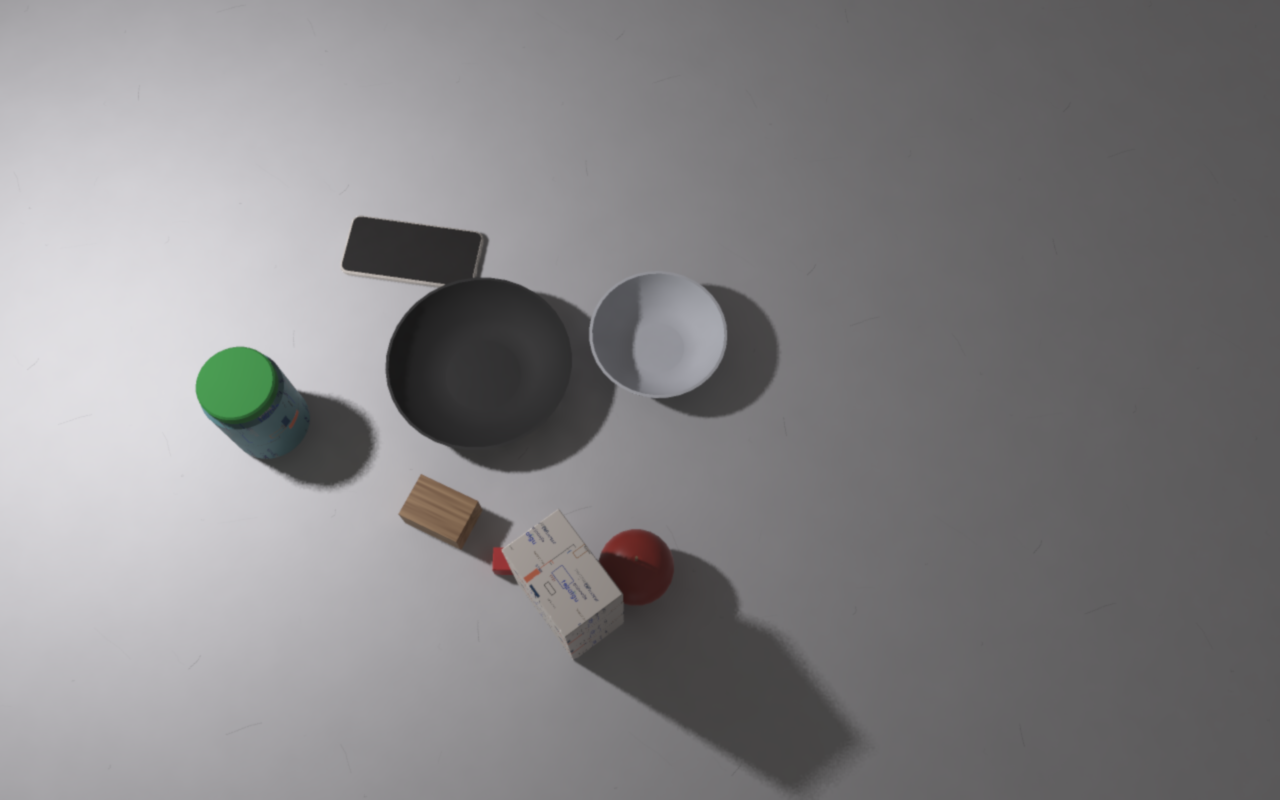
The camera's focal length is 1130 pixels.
The camera depth at the block at <440, 511> is 43.8 in.
Point <819, 163> is farther from the camera than point <633, 603> by 8.5 in.
The jar at <252, 402> sits 41.8 in from the camera.
The bowl at <478, 363> has a depth from the camera of 47.4 in.
